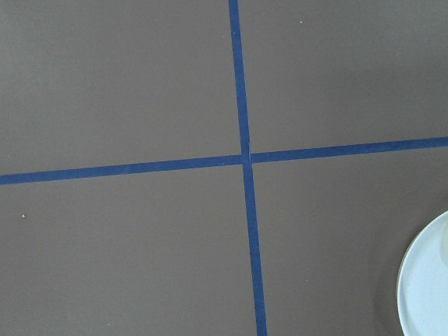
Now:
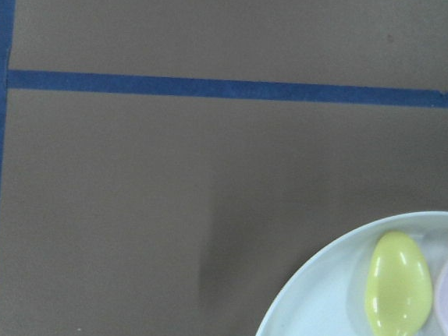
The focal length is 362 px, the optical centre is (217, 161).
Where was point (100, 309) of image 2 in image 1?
[315, 269]
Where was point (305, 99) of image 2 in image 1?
[404, 149]
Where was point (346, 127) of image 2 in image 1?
[428, 161]
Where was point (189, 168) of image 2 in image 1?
[349, 192]
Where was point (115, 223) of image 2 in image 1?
[316, 225]
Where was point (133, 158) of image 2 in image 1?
[320, 191]
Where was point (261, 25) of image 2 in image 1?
[375, 113]
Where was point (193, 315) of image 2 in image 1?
[363, 267]
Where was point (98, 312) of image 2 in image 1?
[315, 270]
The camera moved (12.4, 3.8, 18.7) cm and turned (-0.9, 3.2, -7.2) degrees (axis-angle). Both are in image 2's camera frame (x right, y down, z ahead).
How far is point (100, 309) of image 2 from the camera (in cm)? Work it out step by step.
In image 1: (315, 269)
Lens distortion: small
Without the rotation = (315, 269) rotated by (0.9, -3.2, 7.2) degrees = (280, 272)
Shift in x = 280 − 100 = 180 px
Pixels from centre = 280 − 217 = 63 px
Depth = (focal length × move right − pixels from centre × move ahead) ÷ shift = (362 × 12.4 − 63 × 18.7) ÷ 180 = (4488.8 − 1178.1) ÷ 180 = 3310.7 ÷ 180 = 18.4 cm
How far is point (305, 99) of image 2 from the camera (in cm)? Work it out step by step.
In image 1: (404, 149)
Lens distortion: small
Without the rotation = (404, 149) rotated by (0.9, -3.2, 7.2) degrees = (380, 165)
Shift in x = 380 − 305 = 75 px
Pixels from centre = 380 − 217 = 163 px
Depth = (focal length × move right − pixels from centre × move ahead) ÷ shift = (362 × 12.4 − 163 × 18.7) ÷ 75 = (4488.8 − 3048.1) ÷ 75 = 1440.7 ÷ 75 = 19.2 cm
